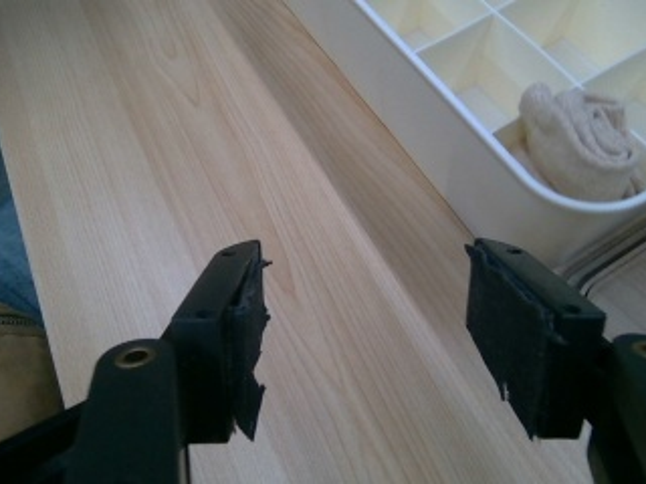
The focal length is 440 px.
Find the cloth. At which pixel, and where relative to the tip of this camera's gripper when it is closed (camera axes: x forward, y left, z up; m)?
(576, 140), offset (0.036, -0.076, 0.041)

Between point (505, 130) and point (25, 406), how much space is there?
0.283 m

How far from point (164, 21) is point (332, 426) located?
29.5 cm

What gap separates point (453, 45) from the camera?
0.214 m

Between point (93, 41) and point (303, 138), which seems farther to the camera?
point (93, 41)

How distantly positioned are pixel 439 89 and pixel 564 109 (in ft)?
0.151

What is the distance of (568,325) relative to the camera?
6.6cm

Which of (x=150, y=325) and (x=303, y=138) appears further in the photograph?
(x=303, y=138)

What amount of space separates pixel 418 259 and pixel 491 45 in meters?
0.117

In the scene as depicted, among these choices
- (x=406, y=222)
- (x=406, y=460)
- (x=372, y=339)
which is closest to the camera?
(x=406, y=460)

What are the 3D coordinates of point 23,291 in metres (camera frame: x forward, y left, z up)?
(0.331, 0.225, -0.037)

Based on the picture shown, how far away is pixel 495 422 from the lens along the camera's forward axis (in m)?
0.184

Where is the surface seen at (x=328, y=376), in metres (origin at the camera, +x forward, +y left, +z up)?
(0.200, -0.002, -0.061)

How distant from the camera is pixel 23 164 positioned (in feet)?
0.913

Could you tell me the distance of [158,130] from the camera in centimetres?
27.4

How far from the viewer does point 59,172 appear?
27.2 cm

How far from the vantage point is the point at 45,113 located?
29.4cm

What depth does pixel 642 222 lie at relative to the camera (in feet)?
0.677
